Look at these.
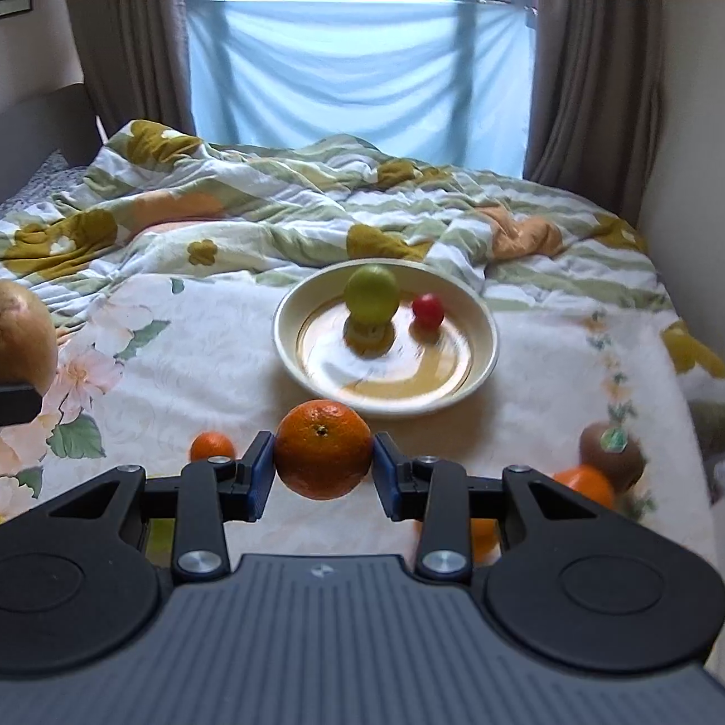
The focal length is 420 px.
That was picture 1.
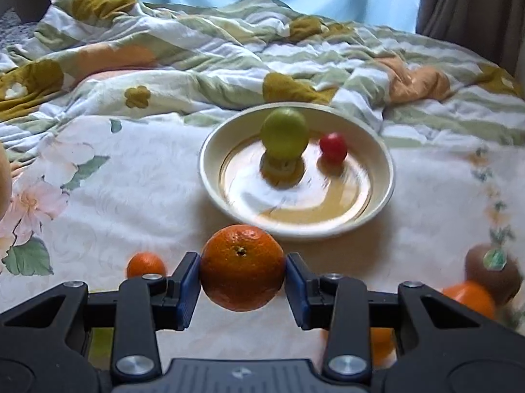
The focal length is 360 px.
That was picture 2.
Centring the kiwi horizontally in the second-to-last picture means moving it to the left.
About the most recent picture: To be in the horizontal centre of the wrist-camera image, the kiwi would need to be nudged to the left.
